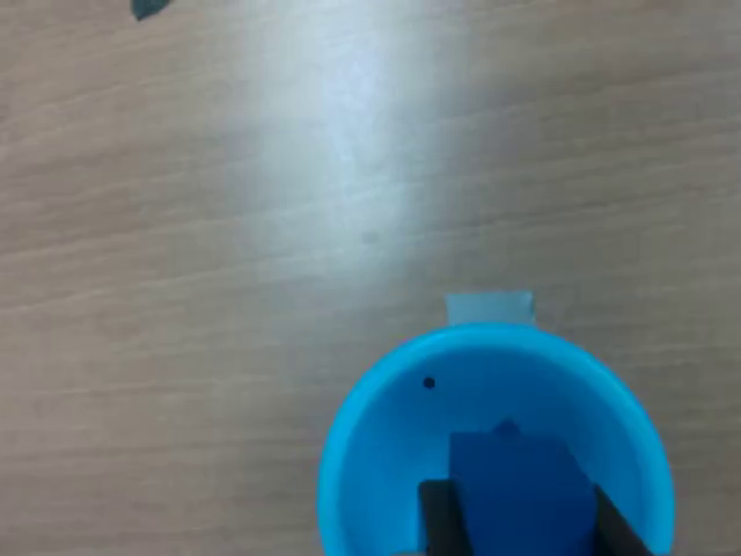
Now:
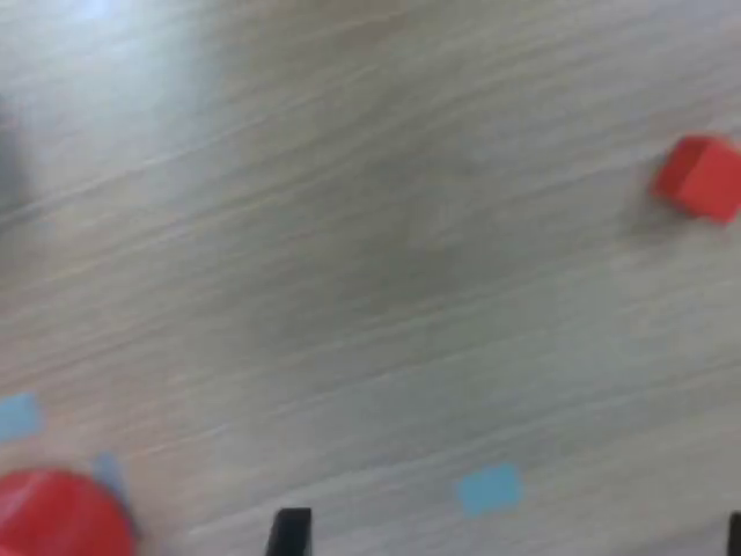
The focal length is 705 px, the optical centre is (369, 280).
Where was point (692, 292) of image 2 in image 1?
out of view
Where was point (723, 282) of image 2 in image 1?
out of view
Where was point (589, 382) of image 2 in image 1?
out of view
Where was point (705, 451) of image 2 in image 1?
out of view
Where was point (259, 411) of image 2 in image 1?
out of view
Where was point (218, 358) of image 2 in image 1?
out of view
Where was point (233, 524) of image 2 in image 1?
out of view
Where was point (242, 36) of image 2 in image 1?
out of view
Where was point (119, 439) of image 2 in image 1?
out of view
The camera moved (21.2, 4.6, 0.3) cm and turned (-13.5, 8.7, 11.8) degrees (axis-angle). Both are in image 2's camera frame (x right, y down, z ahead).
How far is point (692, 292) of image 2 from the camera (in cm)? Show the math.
Same point in image 1: out of view, so can't triangulate
Depth ~ 30.6 cm
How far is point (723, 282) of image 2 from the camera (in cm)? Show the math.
Same point in image 1: out of view, so can't triangulate
Depth ~ 30.5 cm
